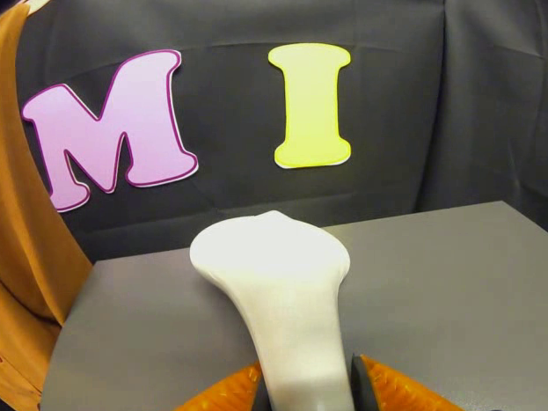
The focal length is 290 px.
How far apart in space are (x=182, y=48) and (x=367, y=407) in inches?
25.16

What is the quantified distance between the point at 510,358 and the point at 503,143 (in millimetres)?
659

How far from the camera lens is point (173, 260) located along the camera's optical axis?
261 millimetres

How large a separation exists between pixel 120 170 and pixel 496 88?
0.875 metres

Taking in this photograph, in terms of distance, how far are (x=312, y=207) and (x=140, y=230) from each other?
16.72 inches

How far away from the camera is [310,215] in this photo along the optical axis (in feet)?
2.406

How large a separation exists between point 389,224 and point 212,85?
469 millimetres

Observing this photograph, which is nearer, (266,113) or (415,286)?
(415,286)

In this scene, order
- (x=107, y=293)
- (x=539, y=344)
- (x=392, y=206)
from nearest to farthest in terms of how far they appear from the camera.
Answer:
(x=539, y=344) < (x=107, y=293) < (x=392, y=206)

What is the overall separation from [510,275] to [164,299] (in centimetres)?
28.9

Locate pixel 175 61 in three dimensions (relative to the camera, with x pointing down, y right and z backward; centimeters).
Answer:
(-32.8, -20.2, -47.5)

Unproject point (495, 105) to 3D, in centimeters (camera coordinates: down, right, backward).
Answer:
(-30.9, 51.5, -50.8)

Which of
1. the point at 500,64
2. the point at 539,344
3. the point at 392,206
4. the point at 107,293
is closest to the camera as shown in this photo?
the point at 539,344

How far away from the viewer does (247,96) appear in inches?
22.06

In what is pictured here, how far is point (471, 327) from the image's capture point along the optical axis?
0.138 m

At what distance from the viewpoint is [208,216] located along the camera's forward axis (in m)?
0.656

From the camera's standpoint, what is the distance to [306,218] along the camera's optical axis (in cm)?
73.7

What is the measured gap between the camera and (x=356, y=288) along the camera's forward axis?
0.628 ft

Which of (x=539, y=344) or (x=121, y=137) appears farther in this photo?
(x=121, y=137)

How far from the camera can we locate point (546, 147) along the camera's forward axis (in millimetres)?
426

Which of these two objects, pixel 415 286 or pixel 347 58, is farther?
pixel 347 58

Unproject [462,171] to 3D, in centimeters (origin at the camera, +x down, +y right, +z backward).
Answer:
(-12.2, 49.2, -64.7)

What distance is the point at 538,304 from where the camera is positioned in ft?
0.447
